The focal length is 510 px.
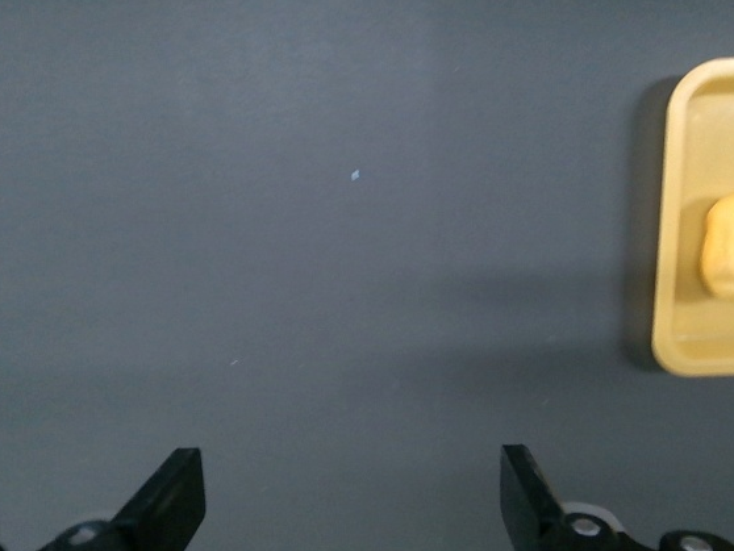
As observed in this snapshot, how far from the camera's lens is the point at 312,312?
0.491 meters

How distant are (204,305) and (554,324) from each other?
33.5 centimetres

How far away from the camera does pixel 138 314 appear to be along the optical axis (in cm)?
50.8

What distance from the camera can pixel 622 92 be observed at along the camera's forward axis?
1.388ft

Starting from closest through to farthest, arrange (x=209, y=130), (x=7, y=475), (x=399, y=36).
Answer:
1. (x=399, y=36)
2. (x=209, y=130)
3. (x=7, y=475)

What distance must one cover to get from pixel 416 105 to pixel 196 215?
0.223 m

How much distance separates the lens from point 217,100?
455mm

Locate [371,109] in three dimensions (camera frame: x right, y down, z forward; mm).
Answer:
(4, -144, 445)

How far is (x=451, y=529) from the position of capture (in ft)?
1.741

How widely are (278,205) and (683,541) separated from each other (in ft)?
1.369

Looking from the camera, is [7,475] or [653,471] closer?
[653,471]

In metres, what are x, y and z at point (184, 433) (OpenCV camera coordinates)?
(-0.190, 0.165, 0.533)

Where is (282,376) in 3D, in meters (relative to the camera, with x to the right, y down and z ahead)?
(-0.084, 0.101, 0.509)

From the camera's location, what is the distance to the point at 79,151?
18.75 inches

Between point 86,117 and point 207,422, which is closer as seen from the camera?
point 86,117

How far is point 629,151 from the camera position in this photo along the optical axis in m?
0.433

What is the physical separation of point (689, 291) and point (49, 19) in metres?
0.615

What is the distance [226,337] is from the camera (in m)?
0.504

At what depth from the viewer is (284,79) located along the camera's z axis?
1.463 ft

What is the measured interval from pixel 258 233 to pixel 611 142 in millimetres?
323

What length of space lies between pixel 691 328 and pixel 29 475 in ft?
2.291

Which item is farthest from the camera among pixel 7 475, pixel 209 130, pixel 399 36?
pixel 7 475

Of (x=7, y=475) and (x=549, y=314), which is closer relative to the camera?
(x=549, y=314)
